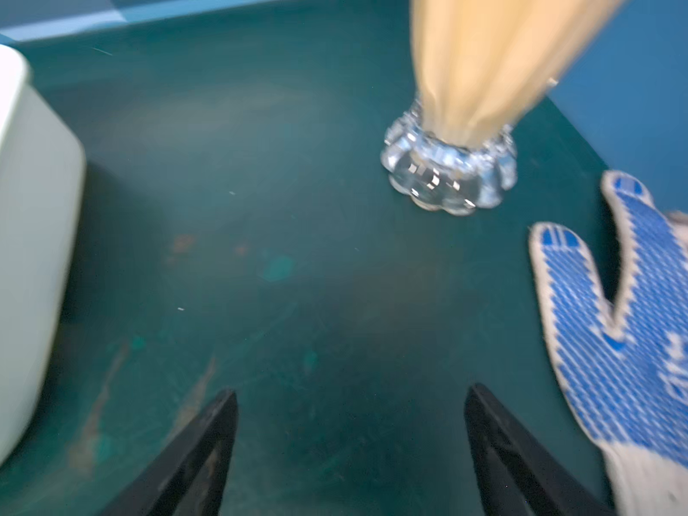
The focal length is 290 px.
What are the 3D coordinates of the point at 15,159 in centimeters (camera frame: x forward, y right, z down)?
(13.8, -16.4, -4.6)

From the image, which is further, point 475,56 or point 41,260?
point 41,260

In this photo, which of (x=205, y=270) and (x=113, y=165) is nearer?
(x=205, y=270)

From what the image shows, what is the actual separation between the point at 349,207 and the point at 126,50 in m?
0.30

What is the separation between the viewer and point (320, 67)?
27.7 cm

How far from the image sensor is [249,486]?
13.5 cm

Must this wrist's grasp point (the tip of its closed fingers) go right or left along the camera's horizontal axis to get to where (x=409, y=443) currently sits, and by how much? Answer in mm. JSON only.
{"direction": "right", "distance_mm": 29}

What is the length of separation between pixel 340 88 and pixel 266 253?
0.548 ft

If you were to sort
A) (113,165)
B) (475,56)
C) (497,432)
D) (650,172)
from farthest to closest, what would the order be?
(113,165), (650,172), (475,56), (497,432)

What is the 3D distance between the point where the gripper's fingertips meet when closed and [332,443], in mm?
60

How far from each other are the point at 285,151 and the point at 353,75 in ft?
0.35

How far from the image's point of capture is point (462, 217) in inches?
7.85

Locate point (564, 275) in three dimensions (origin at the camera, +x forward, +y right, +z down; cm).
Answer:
(17.5, 13.1, 0.9)

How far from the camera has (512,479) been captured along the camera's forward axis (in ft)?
0.25

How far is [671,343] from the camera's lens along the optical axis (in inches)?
5.96

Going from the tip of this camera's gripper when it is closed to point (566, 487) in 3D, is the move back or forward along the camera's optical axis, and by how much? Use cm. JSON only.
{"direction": "back", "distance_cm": 3.3}

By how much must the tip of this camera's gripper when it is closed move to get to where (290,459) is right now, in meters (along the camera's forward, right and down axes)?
(0.044, -0.028, 0.041)

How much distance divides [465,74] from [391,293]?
0.11 m

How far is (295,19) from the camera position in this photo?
0.32 meters

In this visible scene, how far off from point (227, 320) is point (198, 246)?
55 millimetres

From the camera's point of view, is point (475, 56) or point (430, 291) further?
point (430, 291)

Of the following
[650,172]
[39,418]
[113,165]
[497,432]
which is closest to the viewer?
[497,432]

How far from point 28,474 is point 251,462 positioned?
0.11 meters

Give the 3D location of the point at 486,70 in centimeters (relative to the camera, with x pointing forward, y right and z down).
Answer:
(12.3, 6.1, -7.5)

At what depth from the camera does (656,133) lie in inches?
7.71

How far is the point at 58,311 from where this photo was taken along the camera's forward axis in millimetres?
158

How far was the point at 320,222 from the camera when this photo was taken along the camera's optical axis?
19.8cm
